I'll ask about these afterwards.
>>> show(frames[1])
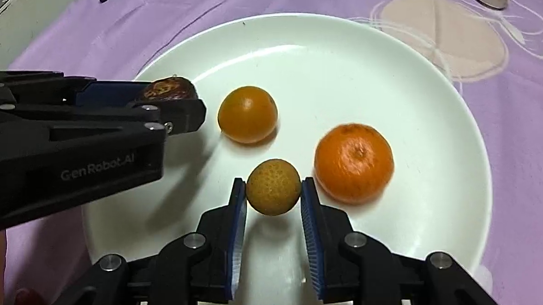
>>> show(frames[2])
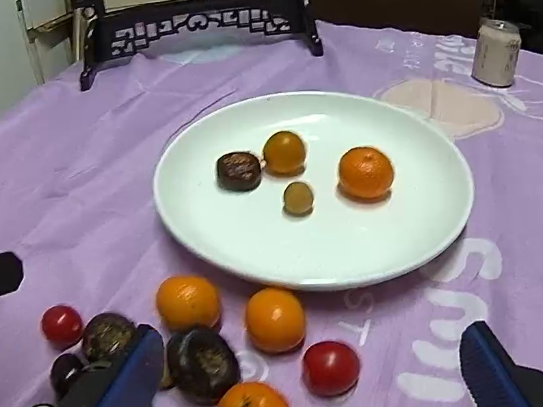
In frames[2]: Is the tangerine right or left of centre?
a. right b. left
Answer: a
